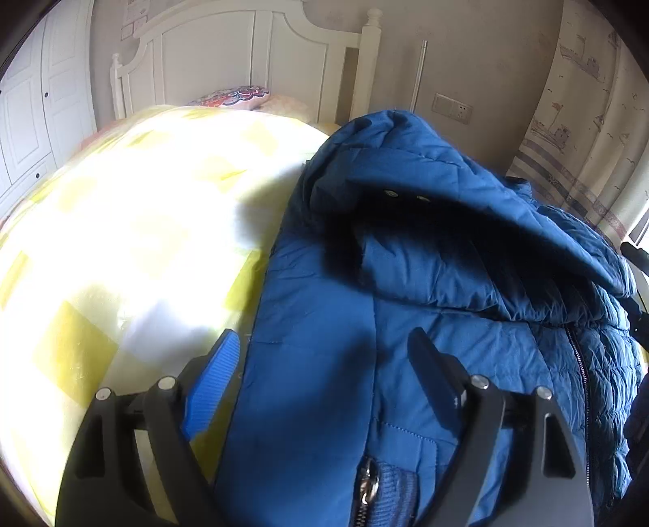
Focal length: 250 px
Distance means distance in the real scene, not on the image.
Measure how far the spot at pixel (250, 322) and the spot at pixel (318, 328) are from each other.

about 46 mm

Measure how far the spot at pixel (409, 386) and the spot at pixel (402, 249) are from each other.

about 79 mm

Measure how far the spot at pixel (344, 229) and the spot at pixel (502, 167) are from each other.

about 1168 mm

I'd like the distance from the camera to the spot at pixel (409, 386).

about 112 mm

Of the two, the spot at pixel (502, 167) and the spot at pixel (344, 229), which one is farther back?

the spot at pixel (502, 167)

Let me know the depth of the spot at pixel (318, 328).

about 128 mm

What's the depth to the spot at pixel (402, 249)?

about 145 mm

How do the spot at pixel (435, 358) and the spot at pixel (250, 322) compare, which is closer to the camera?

the spot at pixel (435, 358)

